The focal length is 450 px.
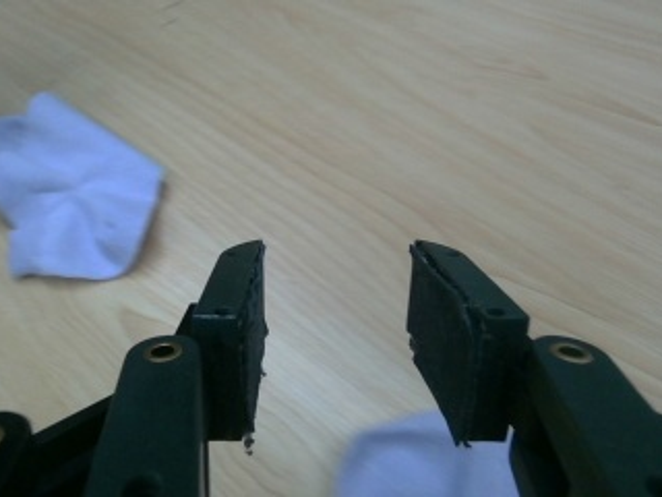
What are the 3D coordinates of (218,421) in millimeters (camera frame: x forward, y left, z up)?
(73, 19, -28)

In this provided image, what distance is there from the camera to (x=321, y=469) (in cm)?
16.1

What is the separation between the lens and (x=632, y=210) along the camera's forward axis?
234 millimetres

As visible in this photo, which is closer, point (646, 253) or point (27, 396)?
point (27, 396)

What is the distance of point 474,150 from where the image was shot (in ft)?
0.845

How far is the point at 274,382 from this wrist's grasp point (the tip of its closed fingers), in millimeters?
84

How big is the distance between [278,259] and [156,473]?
16.6 cm

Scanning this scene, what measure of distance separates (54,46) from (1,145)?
115 millimetres

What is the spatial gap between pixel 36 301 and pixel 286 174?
0.448 ft

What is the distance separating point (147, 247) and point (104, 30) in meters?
0.219

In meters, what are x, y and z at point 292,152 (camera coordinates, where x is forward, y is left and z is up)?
(0.254, 0.022, 0.055)

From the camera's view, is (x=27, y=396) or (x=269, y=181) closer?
(x=27, y=396)

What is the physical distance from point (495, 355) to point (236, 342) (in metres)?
0.041

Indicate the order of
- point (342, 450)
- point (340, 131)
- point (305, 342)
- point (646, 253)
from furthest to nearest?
point (340, 131) → point (646, 253) → point (305, 342) → point (342, 450)

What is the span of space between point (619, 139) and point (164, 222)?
0.837ft

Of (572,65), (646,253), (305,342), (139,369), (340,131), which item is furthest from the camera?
(572,65)

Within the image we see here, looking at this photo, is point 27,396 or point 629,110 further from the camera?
point 629,110

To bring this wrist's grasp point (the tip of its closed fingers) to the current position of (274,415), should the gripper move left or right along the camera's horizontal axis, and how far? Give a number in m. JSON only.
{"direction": "left", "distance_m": 0.023}

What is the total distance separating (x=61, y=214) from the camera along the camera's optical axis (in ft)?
0.702

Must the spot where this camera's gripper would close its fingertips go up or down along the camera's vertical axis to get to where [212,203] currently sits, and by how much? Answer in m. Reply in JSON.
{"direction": "up", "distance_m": 0.030}

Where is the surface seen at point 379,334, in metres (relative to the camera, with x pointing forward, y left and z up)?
(0.192, -0.020, -0.036)

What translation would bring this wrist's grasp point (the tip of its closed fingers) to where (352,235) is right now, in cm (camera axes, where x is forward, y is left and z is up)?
(10.9, -0.9, 1.3)

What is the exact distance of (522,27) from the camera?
13.08 inches

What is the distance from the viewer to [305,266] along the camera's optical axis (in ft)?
0.690

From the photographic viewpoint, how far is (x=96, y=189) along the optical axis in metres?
0.228

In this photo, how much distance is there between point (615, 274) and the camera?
0.212 metres

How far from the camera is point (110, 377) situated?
17.7 cm
